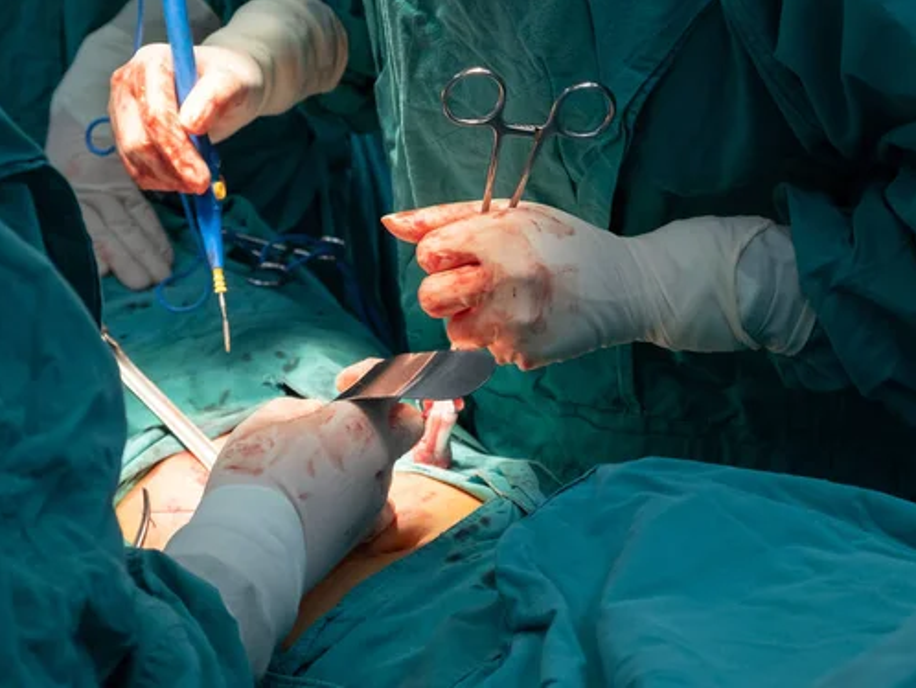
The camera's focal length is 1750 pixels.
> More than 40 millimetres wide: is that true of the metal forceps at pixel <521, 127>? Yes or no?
Yes
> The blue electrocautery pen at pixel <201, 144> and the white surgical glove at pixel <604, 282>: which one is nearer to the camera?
The white surgical glove
